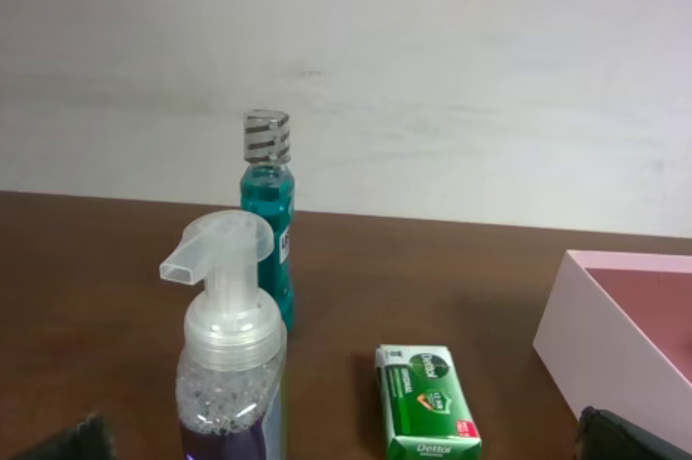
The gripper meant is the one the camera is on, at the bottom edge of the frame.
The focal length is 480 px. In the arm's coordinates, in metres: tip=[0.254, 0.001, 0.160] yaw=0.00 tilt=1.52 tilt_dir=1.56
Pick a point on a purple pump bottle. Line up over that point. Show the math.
Purple pump bottle: at (229, 388)
Going straight down, the gripper lands: below the picture
Error right in the picture ≈ -0.043 m
Error up in the picture ≈ 0.078 m
Picture right, in the arm's axes = (cos(yaw), sin(yaw)) = (cos(0.00), sin(0.00)) = (1.000, 0.000)
Picture up, in the arm's axes = (-sin(yaw), cos(yaw)) = (0.000, 1.000)
Move = error right × picture right + error up × picture up = -0.043 × (1.000, 0.000) + 0.078 × (0.000, 1.000) = (-0.043, 0.078) m
Goal = tip + move = (0.254, 0.001) + (-0.043, 0.078) = (0.211, 0.079) m
Distance to move = √((-0.043)² + 0.078²) = 0.089 m
Already lined up (within 0.02 m)? 0.089 ≥ 0.02, so no
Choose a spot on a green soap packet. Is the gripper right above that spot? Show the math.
Green soap packet: at (428, 401)
Going straight down, the gripper lands: below the picture
Error right in the picture ≈ 0.063 m
Error up in the picture ≈ 0.163 m
Picture right, in the arm's axes = (cos(yaw), sin(yaw)) = (cos(0.00), sin(0.00)) = (1.000, 0.000)
Picture up, in the arm's axes = (-sin(yaw), cos(yaw)) = (0.000, 1.000)
Move = error right × picture right + error up × picture up = 0.063 × (1.000, 0.000) + 0.163 × (0.000, 1.000) = (0.063, 0.163) m
Goal = tip + move = (0.254, 0.001) + (0.063, 0.163) = (0.317, 0.164) m
Distance to move = √(0.063² + 0.163²) = 0.175 m
Lined up (within 0.02 m)? 0.175 ≥ 0.02, so no
